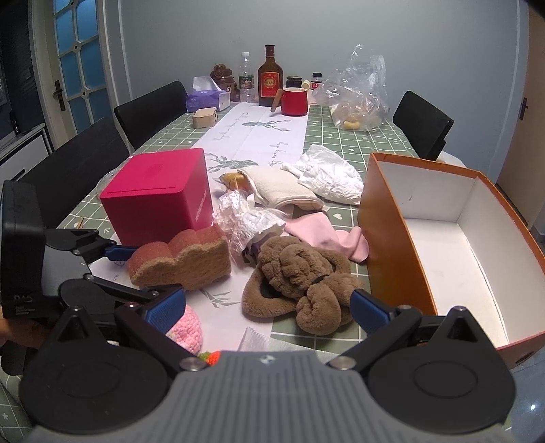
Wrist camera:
Roughly how far is the brown plush slipper located at x=300, y=276 from pixel x=109, y=251 in the actual scene?
Answer: 0.206 m
Roughly how far is the orange box located at x=392, y=239 from pixel x=129, y=39 in the actual scene?
Answer: 1.448 m
Roughly how far is pixel x=310, y=186 from pixel x=143, y=345 in the actual scene?
Answer: 0.400 m
